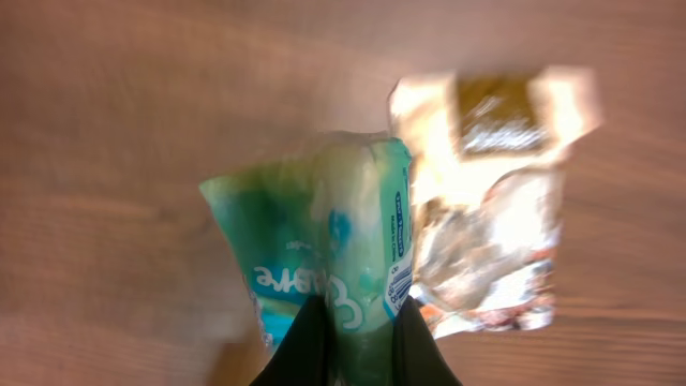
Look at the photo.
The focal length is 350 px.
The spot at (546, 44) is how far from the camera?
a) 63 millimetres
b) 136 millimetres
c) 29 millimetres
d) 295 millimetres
d
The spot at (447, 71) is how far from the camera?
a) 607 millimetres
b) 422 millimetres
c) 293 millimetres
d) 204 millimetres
c
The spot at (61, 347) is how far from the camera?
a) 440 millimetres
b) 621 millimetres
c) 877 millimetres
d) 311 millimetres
d
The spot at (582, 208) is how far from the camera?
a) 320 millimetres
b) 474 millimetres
a
